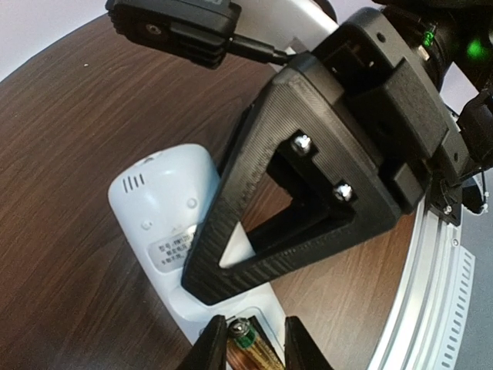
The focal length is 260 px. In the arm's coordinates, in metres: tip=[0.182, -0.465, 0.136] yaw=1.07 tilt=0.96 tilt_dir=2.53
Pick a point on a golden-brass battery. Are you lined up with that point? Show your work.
Golden-brass battery: pixel (245, 343)
Spot straight below the gripper: (253, 327)
Error right in the image ≈ -0.003 m
Error up in the image ≈ -0.007 m
Image right, in the arm's axes = (cos(yaw), sin(yaw)) = (cos(1.07), sin(1.07)) = (0.480, 0.877)
Image up, in the arm's axes = (-sin(yaw), cos(yaw)) = (-0.877, 0.480)
Move = error right * image right + error up * image up = -0.003 * (0.480, 0.877) + (-0.007) * (-0.877, 0.480) = (0.005, -0.006) m
New position = tip + move = (0.182, -0.465) + (0.005, -0.006) = (0.187, -0.471) m
Length of the move = sqrt(0.005^2 + (-0.006)^2) = 0.008 m
Lined up (within 0.02 m)? 0.008 < 0.02, so yes
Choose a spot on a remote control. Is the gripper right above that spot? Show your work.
Remote control: pixel (158, 207)
Spot straight below the gripper: (253, 327)
Error right in the image ≈ -0.039 m
Error up in the image ≈ 0.037 m
Image right, in the arm's axes = (cos(yaw), sin(yaw)) = (cos(1.07), sin(1.07)) = (0.480, 0.877)
Image up, in the arm's axes = (-sin(yaw), cos(yaw)) = (-0.877, 0.480)
Move = error right * image right + error up * image up = -0.039 * (0.480, 0.877) + 0.037 * (-0.877, 0.480) = (-0.051, -0.016) m
New position = tip + move = (0.182, -0.465) + (-0.051, -0.016) = (0.131, -0.481) m
Length of the move = sqrt((-0.051)^2 + (-0.016)^2) = 0.053 m
Lined up (within 0.02 m)? 0.053 >= 0.02, so no
